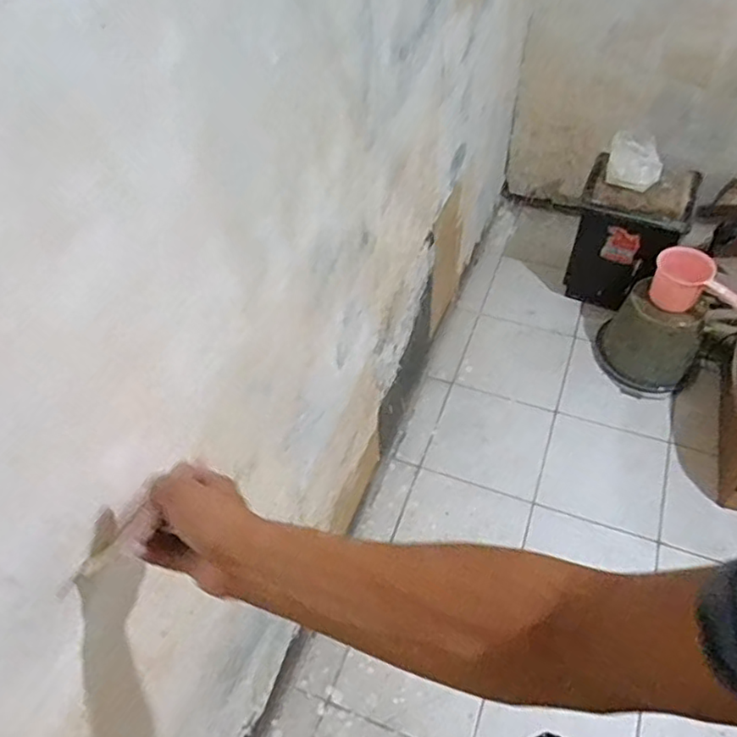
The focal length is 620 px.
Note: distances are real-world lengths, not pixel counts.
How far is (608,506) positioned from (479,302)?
2.353 ft

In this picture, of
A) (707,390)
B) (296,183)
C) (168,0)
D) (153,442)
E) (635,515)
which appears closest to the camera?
(168,0)

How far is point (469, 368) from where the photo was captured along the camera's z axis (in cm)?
180.2

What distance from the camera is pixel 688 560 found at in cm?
142.3

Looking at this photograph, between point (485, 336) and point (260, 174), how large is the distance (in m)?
1.305

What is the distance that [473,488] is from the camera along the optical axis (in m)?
1.572

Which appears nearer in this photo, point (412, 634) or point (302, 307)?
point (412, 634)

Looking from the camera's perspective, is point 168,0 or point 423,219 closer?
point 168,0

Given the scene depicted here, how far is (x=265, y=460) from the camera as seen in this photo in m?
0.853

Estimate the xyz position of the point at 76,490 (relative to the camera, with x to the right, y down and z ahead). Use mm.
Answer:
(-240, 101, 509)

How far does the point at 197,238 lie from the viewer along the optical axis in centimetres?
56.8

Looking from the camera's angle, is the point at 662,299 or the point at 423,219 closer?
the point at 423,219

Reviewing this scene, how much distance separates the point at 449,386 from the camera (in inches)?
69.36

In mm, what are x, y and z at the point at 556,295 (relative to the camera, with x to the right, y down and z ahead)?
(599, -233, 1966)

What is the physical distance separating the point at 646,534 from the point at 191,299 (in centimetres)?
129.3

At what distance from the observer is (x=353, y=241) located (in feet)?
3.163

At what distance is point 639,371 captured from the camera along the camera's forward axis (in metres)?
1.741

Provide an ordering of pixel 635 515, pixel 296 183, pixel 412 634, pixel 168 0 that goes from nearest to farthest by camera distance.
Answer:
pixel 412 634 < pixel 168 0 < pixel 296 183 < pixel 635 515

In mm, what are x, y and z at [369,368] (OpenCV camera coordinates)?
(3, 1, 1271)

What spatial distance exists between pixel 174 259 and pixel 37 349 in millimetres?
151

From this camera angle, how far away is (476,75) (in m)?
1.420

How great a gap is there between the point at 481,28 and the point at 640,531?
121.3 centimetres

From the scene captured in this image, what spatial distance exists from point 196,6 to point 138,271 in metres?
0.217
